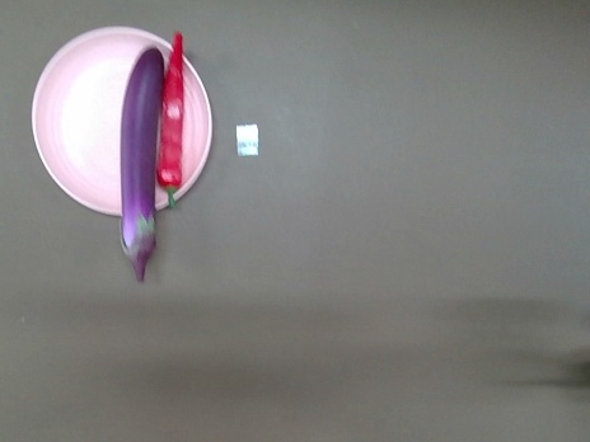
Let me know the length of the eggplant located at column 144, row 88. About 0.228 metres
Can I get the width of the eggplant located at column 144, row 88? About 0.036 metres
